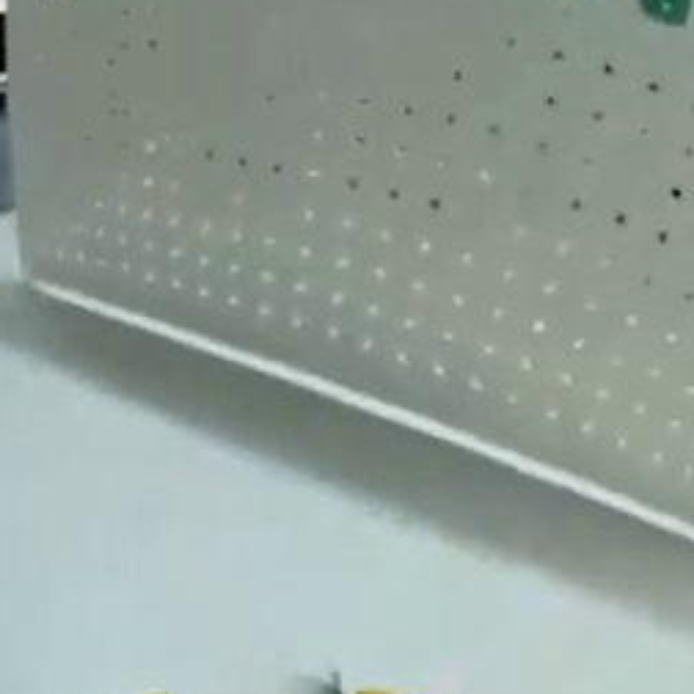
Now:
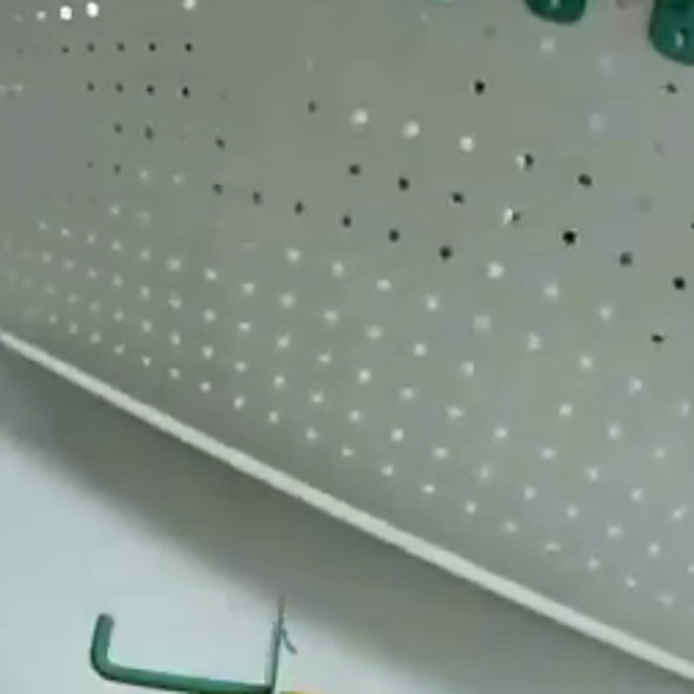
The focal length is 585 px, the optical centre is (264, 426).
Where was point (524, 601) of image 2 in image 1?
[560, 488]
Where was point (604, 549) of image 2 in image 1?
[630, 429]
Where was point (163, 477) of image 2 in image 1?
[224, 397]
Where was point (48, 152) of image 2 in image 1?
[101, 106]
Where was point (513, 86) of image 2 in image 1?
[535, 43]
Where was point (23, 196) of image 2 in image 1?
[72, 149]
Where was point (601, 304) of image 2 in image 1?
[612, 214]
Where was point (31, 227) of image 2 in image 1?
[80, 177]
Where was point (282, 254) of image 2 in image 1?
[338, 185]
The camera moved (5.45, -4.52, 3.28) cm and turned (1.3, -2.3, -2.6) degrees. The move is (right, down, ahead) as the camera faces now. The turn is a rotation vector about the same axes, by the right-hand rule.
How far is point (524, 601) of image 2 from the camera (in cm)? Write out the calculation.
Match in image 1: (560, 488)
Lens distortion: too large to triangulate
Depth ≈ 31.0 cm
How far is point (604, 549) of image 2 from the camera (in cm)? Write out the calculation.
Match in image 1: (630, 429)
Lens distortion: too large to triangulate
Depth ≈ 26.7 cm
